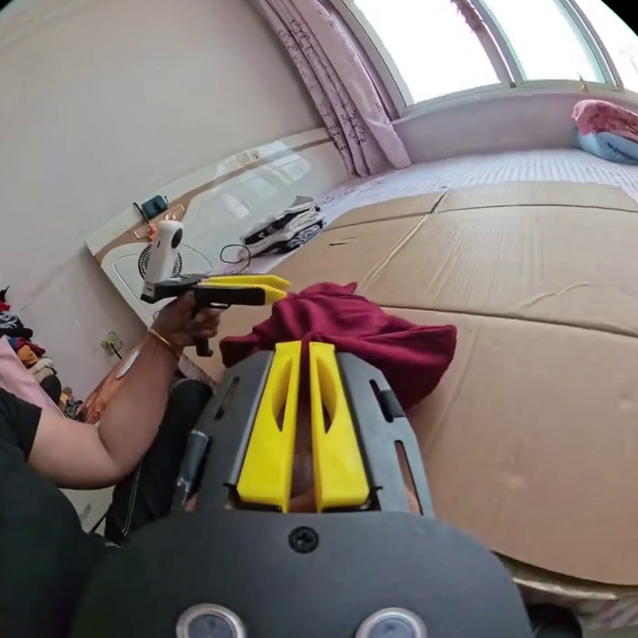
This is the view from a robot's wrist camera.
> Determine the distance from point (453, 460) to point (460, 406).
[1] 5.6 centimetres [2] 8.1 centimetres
1
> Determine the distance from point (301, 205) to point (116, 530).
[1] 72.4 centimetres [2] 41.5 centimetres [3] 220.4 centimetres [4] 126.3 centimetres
4
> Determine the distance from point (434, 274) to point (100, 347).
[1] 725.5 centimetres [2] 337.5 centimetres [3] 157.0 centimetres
3
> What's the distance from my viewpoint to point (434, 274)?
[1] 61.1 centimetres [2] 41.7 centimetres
2
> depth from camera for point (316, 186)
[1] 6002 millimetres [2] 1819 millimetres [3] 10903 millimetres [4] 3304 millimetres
2
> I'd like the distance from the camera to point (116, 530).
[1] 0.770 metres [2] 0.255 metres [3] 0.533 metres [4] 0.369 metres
2
